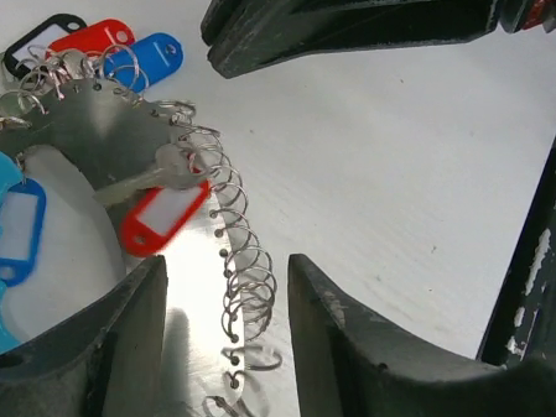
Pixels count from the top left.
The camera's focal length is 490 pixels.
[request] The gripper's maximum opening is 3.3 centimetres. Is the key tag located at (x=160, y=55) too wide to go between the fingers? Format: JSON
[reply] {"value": false}
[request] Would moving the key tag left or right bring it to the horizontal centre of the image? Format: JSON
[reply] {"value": "right"}
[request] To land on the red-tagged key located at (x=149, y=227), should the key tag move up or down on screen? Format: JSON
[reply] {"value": "down"}
